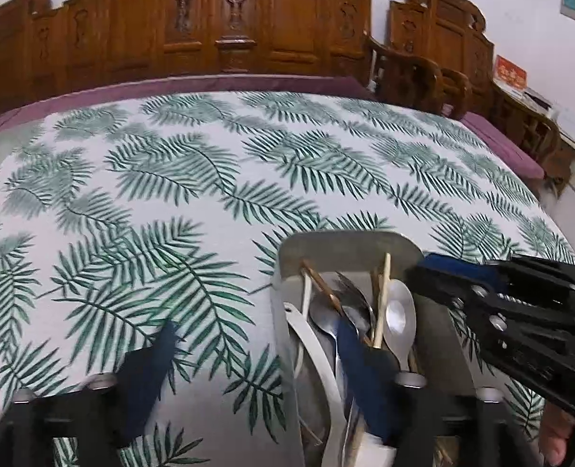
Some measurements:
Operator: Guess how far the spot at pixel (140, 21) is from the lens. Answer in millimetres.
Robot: 883 millimetres
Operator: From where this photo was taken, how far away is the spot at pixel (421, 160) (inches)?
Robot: 18.3 inches
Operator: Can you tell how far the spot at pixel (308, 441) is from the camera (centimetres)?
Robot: 16.0 centimetres
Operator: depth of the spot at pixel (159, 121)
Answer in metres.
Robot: 0.461 metres
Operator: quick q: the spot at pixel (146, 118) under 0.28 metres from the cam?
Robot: No
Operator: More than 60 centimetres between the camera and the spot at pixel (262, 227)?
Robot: No
